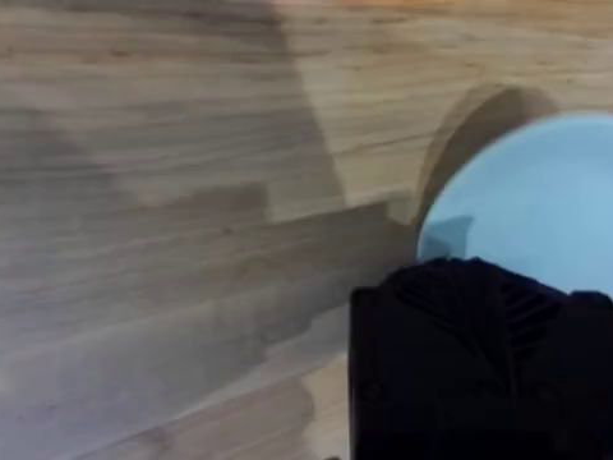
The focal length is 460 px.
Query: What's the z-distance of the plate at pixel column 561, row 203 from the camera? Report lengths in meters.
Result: Around 0.197 m.
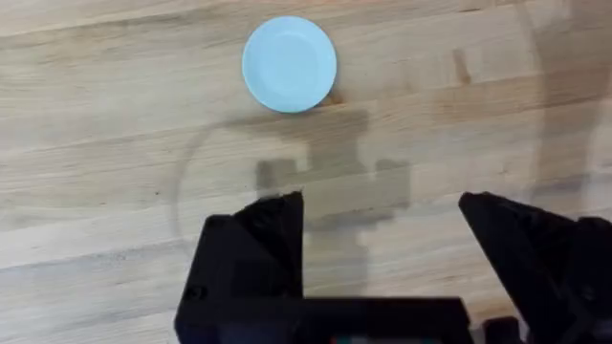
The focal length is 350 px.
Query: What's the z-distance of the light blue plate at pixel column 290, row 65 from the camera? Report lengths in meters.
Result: Around 0.427 m.
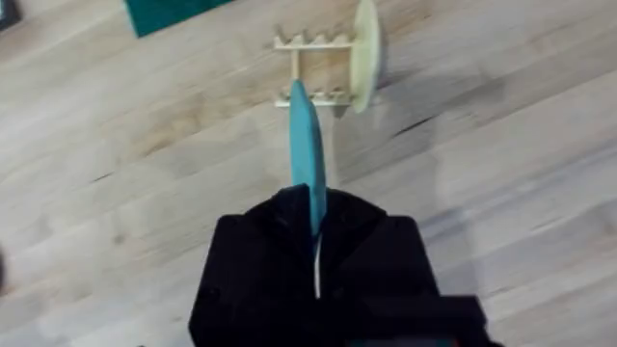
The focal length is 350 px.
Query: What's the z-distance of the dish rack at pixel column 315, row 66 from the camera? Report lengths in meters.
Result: Around 0.434 m.
